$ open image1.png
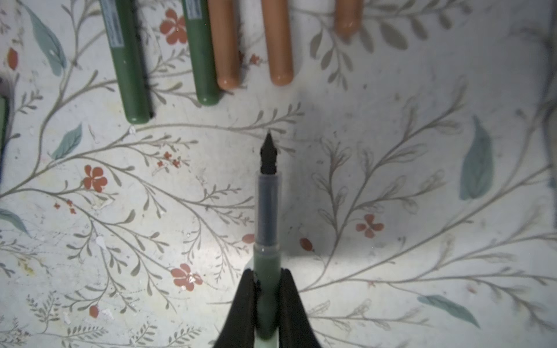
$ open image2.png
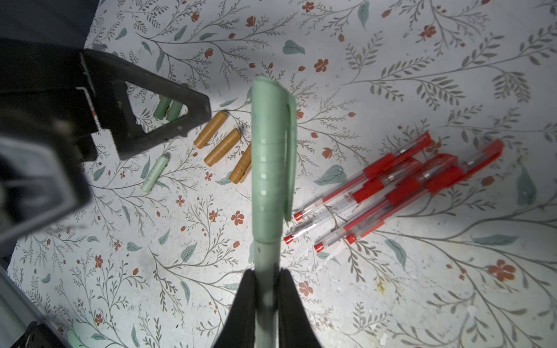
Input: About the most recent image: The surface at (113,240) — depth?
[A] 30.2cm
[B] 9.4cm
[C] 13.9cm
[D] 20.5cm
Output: A
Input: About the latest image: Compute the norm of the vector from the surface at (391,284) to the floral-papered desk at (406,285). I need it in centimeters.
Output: 1.2cm
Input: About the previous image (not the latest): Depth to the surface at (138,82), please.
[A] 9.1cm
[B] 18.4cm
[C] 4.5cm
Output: A
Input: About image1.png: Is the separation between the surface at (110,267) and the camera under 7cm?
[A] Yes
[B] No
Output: B
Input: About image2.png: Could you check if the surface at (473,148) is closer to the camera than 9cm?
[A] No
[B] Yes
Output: A
